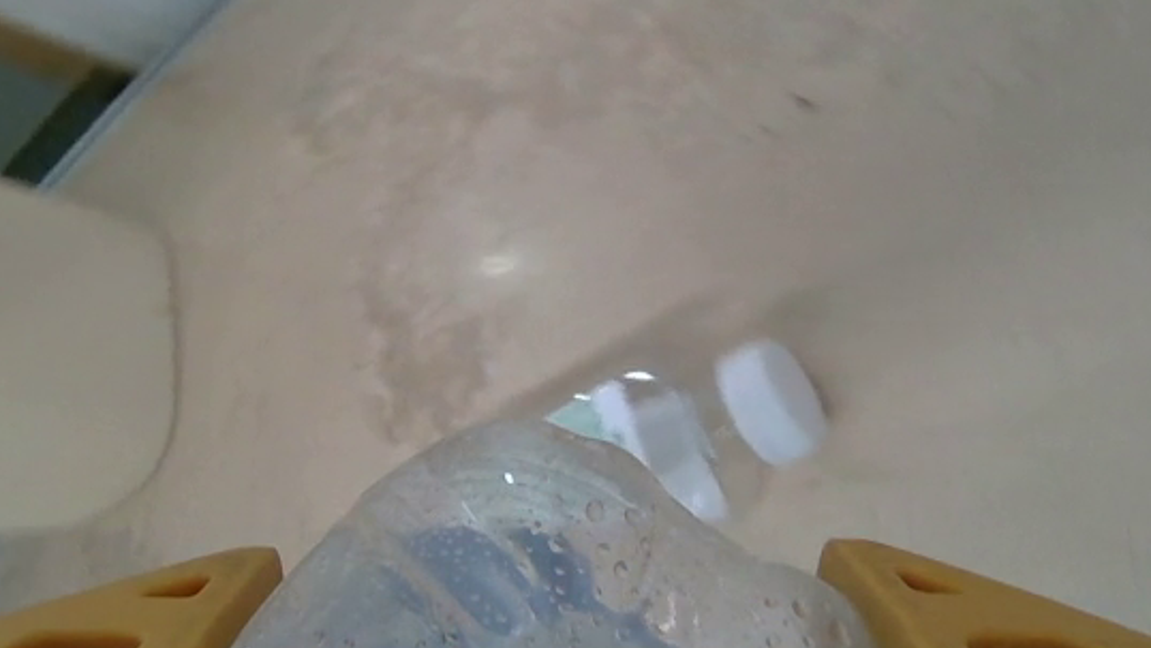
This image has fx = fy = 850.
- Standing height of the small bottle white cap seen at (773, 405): 0.043 m.
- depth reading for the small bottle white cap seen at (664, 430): 0.297 m.
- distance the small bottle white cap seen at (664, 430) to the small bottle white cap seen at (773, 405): 0.045 m.
